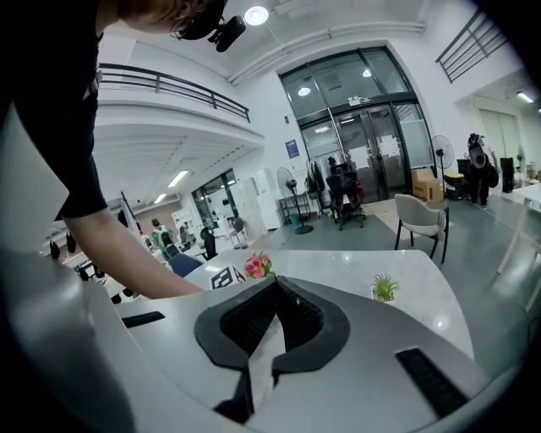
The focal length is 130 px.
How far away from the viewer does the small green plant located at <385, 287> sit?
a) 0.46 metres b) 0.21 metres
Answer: b
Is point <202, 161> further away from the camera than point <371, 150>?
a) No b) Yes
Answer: b
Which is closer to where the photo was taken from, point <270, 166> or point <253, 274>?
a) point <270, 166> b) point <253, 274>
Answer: b
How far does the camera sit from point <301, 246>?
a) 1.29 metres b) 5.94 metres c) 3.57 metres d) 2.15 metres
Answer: d
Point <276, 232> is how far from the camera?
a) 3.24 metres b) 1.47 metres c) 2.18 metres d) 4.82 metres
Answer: a
